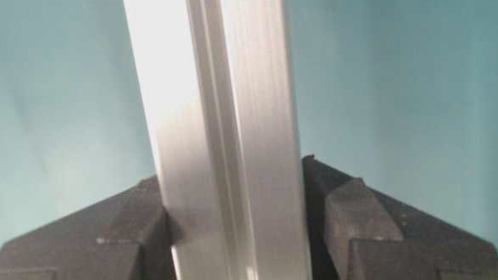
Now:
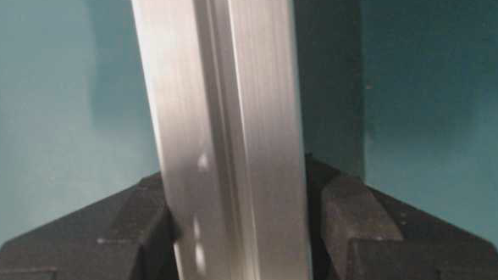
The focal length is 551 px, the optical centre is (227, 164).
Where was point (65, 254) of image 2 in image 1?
on the gripper
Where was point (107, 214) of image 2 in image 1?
on the gripper
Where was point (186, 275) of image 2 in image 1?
moved
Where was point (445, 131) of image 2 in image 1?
[357, 8]
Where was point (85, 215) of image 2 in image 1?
on the gripper
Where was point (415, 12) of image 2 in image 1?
out of view
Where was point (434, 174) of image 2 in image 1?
[354, 33]
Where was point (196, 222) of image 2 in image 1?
moved
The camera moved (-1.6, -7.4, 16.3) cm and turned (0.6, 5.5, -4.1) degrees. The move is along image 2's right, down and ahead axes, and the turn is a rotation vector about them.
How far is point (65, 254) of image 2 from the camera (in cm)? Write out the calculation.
Match in image 1: it moves with the camera, so can't triangulate
Depth by eye: about 9.1 cm
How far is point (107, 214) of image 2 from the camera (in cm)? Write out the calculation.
Match in image 1: it moves with the camera, so can't triangulate
Depth by eye: about 10.8 cm
